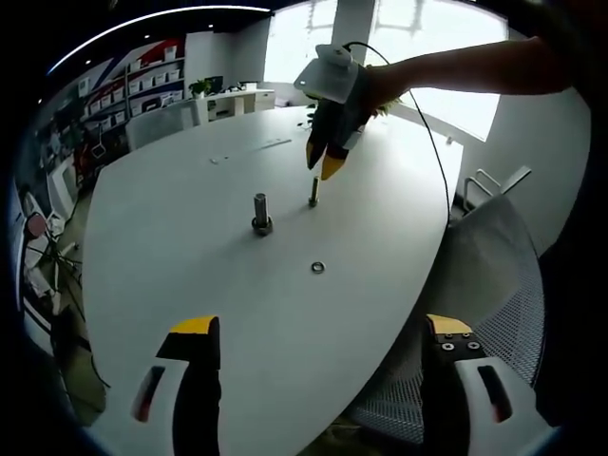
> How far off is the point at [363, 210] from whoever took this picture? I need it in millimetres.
396
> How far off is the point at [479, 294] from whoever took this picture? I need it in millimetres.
206
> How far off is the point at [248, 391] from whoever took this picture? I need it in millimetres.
150
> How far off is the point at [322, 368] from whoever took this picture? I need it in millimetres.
181
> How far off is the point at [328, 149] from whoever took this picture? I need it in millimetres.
276
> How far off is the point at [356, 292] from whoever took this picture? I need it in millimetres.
259
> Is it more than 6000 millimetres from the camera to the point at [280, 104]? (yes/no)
no
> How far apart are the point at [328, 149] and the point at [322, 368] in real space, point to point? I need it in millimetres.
284
